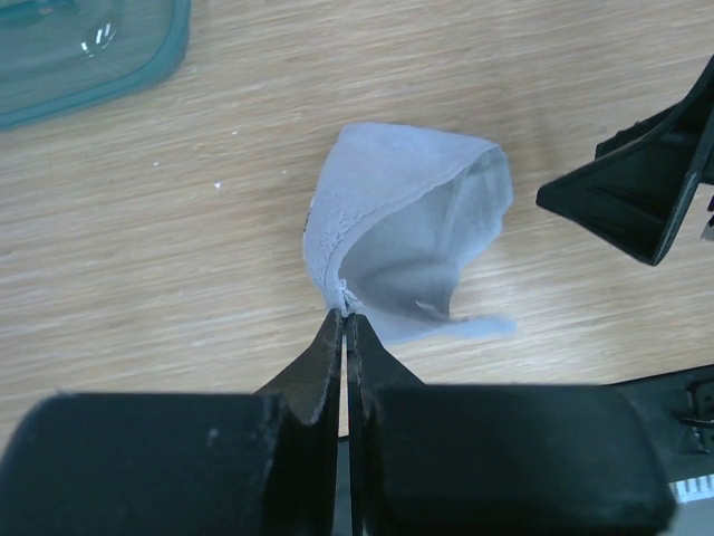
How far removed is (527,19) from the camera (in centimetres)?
41.4

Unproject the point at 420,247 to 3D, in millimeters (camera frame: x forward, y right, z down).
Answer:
(400, 56, -21)

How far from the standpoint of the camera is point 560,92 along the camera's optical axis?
0.417 meters

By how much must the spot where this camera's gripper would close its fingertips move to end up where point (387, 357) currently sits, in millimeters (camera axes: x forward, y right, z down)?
(-45, 10, 3)

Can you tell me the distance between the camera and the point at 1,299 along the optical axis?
1.405 feet

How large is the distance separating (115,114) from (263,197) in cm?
16.5

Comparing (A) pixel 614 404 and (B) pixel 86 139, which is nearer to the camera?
(A) pixel 614 404

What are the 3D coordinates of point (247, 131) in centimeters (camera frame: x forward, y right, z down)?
(42.0, -10.7, -13.4)

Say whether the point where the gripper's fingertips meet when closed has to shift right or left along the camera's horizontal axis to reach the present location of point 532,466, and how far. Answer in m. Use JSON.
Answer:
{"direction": "right", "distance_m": 0.016}

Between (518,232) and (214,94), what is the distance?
0.322 m

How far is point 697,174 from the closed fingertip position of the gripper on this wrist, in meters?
0.171

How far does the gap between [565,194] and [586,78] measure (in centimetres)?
23.2

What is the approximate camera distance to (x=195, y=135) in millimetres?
420

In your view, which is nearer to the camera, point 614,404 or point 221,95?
point 614,404

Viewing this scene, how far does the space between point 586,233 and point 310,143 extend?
0.281 m

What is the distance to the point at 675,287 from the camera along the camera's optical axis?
425 millimetres

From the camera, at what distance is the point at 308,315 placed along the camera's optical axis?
0.428 metres

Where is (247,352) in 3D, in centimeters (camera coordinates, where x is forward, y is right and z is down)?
(43.1, -10.9, 8.0)

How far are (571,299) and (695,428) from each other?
0.176 metres

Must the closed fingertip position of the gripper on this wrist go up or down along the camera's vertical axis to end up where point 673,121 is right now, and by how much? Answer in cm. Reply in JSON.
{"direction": "up", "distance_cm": 8.5}

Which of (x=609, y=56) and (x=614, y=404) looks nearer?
(x=614, y=404)

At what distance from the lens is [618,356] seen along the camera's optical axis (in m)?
0.429

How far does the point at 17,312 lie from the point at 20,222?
88 millimetres

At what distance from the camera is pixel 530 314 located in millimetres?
428

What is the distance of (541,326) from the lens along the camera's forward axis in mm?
428
